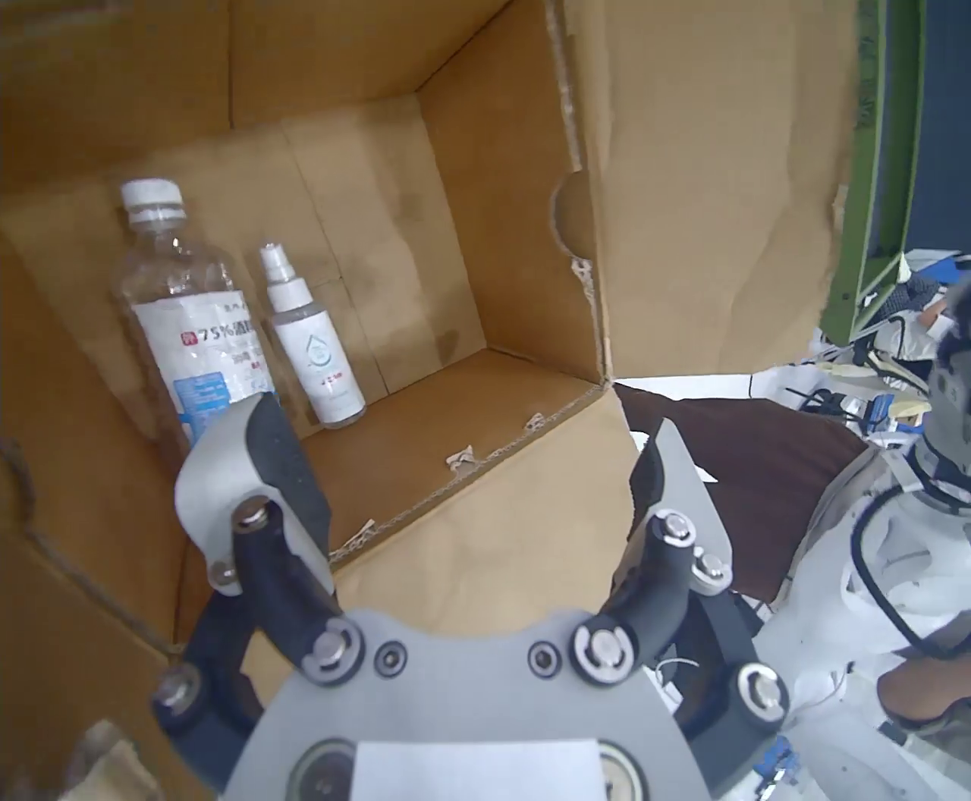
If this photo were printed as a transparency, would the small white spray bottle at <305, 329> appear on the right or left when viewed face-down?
right

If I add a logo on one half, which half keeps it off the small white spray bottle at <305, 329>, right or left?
right

